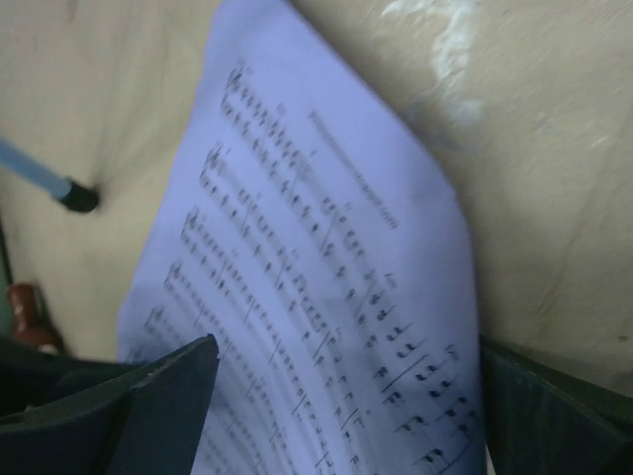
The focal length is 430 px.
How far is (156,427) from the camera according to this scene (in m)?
0.10

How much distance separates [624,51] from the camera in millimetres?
105

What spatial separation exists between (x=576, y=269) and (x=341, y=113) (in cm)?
8.7

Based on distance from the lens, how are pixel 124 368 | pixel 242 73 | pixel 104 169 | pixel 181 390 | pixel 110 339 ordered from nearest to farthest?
pixel 181 390 → pixel 242 73 → pixel 124 368 → pixel 104 169 → pixel 110 339

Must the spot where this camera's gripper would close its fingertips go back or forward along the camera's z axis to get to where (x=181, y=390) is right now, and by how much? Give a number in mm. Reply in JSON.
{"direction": "back", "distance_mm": 30}

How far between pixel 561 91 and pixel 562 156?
1.8cm

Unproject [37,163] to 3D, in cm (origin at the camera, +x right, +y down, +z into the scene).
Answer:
(-15.5, -4.1, 25.0)

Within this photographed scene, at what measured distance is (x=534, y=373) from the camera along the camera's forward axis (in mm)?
96

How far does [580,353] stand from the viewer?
0.13 metres

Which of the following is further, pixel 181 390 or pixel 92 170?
pixel 92 170

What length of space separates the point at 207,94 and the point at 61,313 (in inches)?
11.82

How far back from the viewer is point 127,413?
87 millimetres

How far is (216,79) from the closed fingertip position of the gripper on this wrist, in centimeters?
11.4

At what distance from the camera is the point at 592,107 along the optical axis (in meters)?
0.11

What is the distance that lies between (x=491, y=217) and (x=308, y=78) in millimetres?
76

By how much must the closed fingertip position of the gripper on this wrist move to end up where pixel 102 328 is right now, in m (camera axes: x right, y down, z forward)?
(-0.173, 0.032, 0.195)

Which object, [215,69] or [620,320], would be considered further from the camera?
[215,69]

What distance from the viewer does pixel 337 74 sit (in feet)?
0.46

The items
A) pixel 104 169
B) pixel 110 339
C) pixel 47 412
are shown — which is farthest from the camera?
pixel 110 339

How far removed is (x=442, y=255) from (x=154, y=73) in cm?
18.4

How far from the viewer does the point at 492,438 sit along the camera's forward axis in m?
0.12

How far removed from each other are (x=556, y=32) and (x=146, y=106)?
20.5 cm

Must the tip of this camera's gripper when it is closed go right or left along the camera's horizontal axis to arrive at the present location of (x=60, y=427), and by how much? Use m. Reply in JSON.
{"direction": "left", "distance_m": 0.048}

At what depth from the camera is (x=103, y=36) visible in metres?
0.25

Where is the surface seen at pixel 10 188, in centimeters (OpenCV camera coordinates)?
(-27.0, -4.3, 39.7)

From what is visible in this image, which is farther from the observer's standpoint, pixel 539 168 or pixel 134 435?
pixel 539 168

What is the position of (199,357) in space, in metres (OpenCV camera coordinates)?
(-0.035, 0.036, 0.130)
